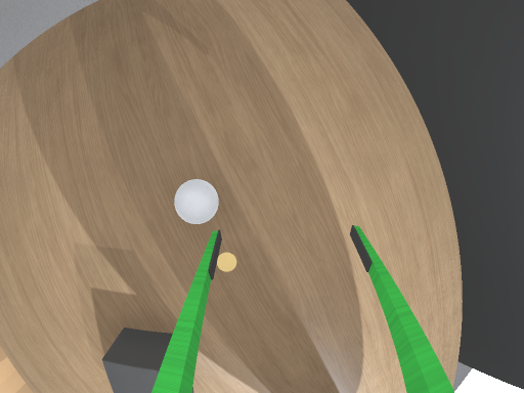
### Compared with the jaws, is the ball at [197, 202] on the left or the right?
Left for the ball at [197, 202].

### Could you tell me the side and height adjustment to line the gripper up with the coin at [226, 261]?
2.0 inches left and 3.8 inches down, roughly.

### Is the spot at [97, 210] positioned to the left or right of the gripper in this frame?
Left, as far as I can tell.

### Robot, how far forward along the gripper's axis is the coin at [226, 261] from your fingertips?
About 2.7 inches along the axis.

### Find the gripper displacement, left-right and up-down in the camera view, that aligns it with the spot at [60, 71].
Translate 11.8 inches left and 5.3 inches up.

